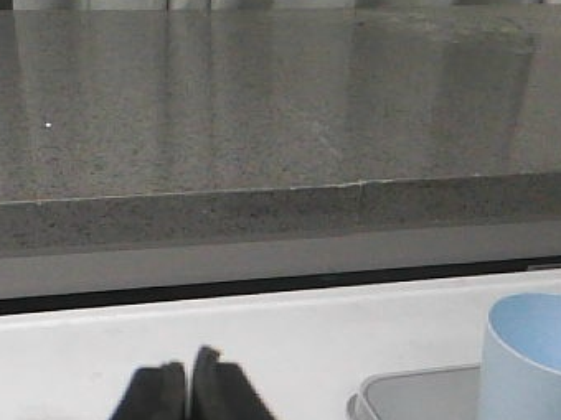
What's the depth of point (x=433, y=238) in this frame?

0.692 m

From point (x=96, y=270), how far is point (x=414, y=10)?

0.791 m

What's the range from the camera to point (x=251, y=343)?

0.591 m

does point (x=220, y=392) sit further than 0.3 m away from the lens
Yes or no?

no

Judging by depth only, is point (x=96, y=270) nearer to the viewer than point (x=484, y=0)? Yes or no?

yes

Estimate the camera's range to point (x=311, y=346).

0.594 m

